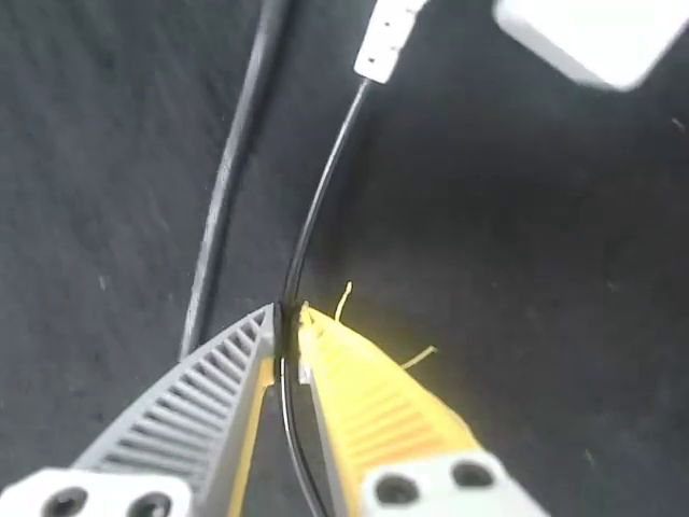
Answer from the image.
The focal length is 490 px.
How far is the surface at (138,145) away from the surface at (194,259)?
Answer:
That's roughly 3.3cm.
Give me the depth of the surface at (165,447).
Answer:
It's roughly 8.4cm from the lens.
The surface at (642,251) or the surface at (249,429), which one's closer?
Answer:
I'd say the surface at (249,429).
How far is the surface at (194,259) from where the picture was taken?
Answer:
That's 13.5cm.
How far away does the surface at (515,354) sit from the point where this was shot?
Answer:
Somewhere near 14.9cm.
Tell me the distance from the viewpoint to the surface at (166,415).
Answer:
Its depth is about 9.0cm.
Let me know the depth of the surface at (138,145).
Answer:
Its depth is about 12.2cm.
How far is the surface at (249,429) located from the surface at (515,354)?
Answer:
Somewhere around 8.7cm.
